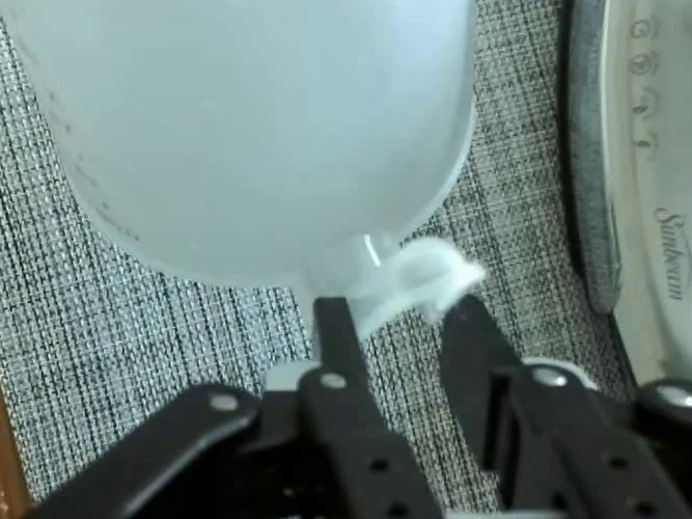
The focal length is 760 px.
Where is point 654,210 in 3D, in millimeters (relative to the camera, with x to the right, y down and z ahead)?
(104, -17, 271)

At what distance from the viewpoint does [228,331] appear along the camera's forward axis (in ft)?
0.880

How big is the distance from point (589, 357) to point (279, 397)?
18.6 centimetres

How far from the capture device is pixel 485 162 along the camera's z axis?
0.284m

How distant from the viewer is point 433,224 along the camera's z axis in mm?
280

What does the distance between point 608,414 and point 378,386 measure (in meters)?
0.155

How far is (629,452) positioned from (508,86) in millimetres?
203

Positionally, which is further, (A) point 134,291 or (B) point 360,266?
(A) point 134,291

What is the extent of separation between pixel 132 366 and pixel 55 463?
0.043 meters

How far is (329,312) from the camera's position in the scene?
0.521ft

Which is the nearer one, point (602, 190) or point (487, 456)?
point (487, 456)

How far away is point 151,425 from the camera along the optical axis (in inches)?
4.40

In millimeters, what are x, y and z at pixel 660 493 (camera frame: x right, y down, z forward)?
(37, 28, 96)

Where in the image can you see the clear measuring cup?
[239, 90]

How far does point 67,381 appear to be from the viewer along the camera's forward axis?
10.16 inches

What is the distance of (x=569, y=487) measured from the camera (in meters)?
0.099

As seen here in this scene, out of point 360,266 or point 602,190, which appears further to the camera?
point 602,190

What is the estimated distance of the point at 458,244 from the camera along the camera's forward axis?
282 millimetres
